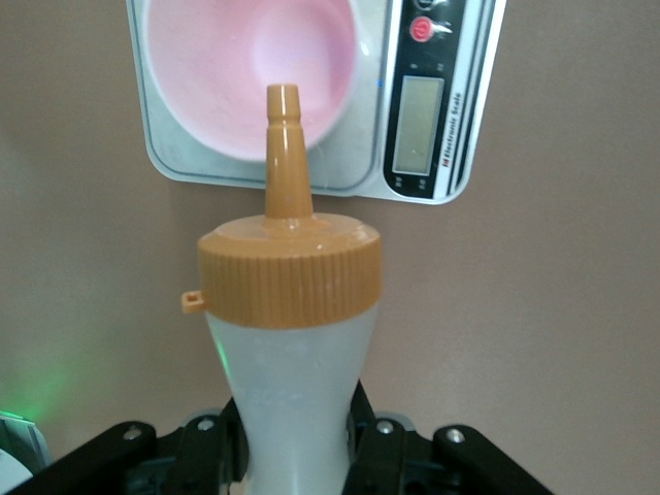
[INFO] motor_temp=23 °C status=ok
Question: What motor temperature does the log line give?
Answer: The motor temperature is 23 °C.

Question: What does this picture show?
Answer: It shows a gripper holding a squeeze bottle with an orange-tan cap, near an electronic scale with a pink container on it.

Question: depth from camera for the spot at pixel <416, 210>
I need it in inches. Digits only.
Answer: 10.7

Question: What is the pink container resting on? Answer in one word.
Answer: Scale

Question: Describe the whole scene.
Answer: A black gripper holds a squeeze bottle with a translucent white body and an orange-tan nozzle cap. Beyond it, a pink, round container sits on an electronic scale on a plain brownish surface. A patch of green light shows on the left.

